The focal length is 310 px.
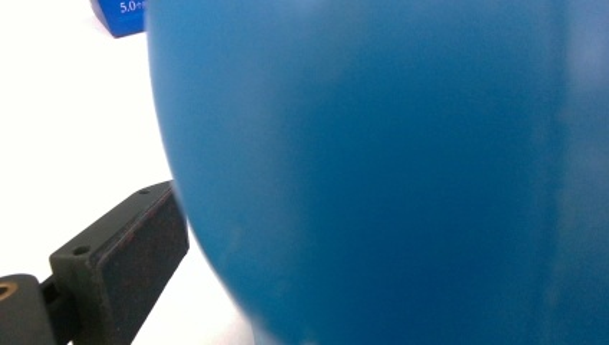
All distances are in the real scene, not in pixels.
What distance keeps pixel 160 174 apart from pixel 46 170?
0.09 meters

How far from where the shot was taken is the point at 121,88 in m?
0.30

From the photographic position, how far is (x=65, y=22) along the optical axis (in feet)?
1.34

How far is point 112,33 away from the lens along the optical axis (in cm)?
37.0

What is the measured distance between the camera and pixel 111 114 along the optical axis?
274 mm

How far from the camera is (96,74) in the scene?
319 millimetres

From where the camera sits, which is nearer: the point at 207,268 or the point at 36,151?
the point at 207,268

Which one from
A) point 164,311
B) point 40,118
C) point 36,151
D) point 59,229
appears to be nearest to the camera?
point 164,311

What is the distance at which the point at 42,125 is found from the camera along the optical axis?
0.26 meters

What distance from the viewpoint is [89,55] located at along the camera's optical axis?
34.6 cm

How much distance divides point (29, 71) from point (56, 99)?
0.243 ft

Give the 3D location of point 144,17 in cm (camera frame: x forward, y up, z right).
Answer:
(37.6, 18.7, -19.4)

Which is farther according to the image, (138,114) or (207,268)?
(138,114)

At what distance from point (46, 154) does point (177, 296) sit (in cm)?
17.0

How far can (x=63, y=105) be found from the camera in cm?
28.2

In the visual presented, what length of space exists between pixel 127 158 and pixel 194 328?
0.14m

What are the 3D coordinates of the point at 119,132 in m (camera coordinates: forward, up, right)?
(0.256, 0.032, -0.152)
